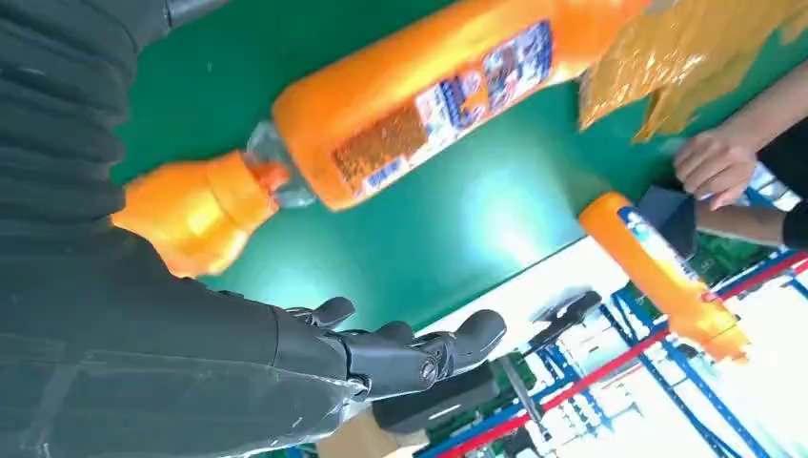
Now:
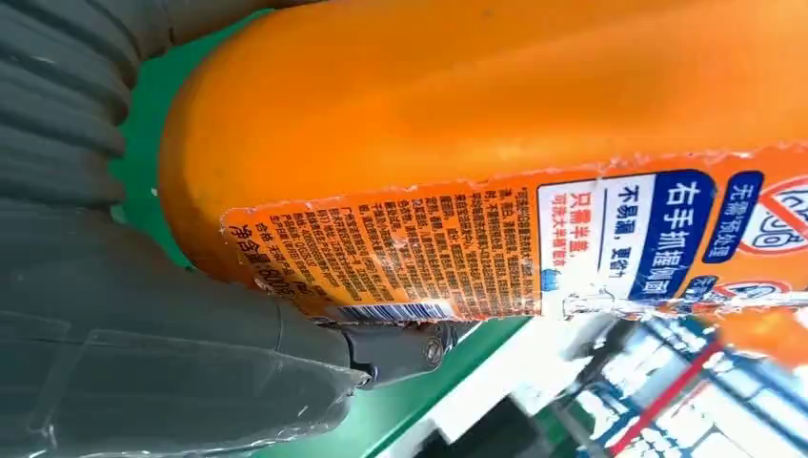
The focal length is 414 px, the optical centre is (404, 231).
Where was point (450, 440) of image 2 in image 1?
hidden
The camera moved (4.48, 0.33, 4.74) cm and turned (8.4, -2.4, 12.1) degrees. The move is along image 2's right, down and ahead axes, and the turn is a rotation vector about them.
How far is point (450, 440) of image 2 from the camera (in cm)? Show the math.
In image 1: hidden, so can't triangulate
Depth ≈ 75.3 cm
